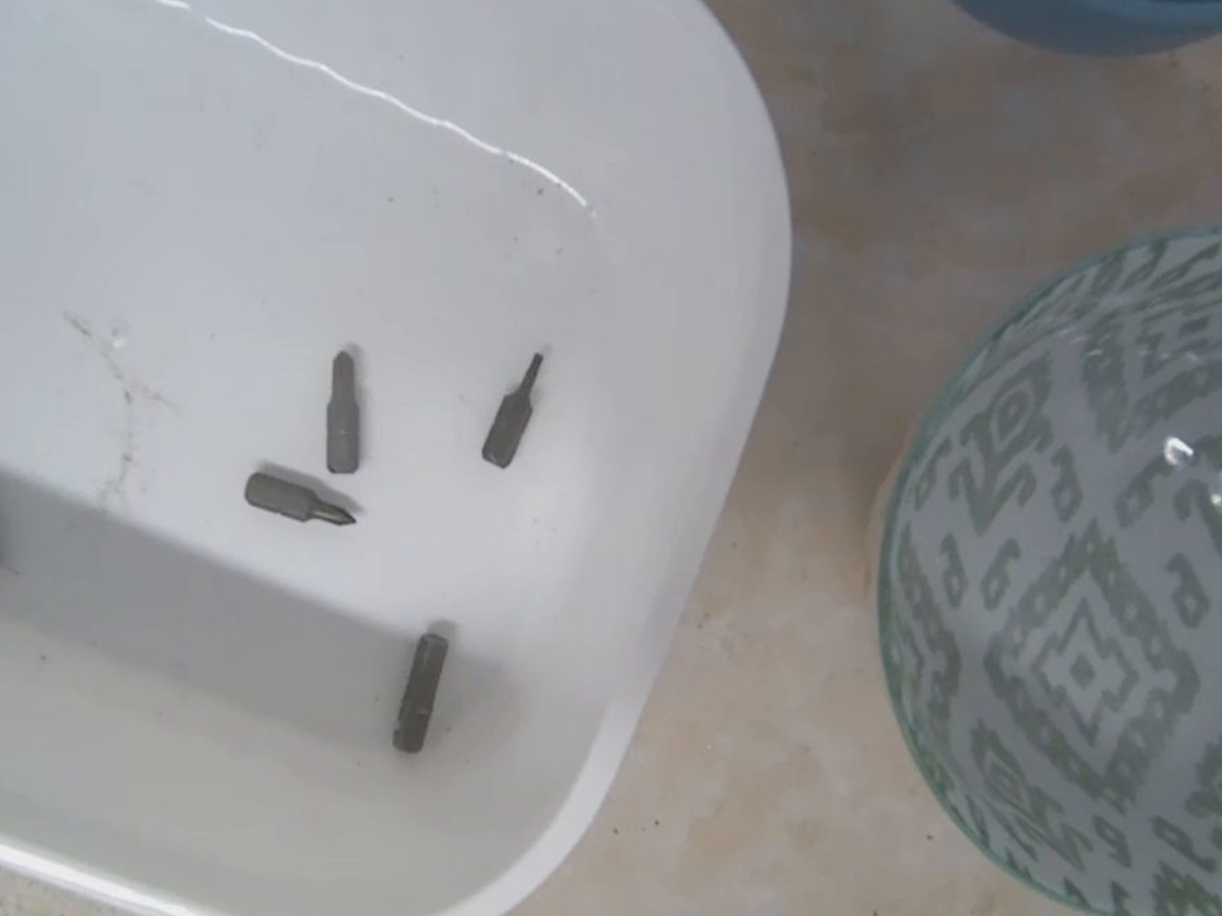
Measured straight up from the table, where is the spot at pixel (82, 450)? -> 0.0in
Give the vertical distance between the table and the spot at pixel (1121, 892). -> 2.0in
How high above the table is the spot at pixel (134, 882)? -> 2.5in
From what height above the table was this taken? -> 8.4in
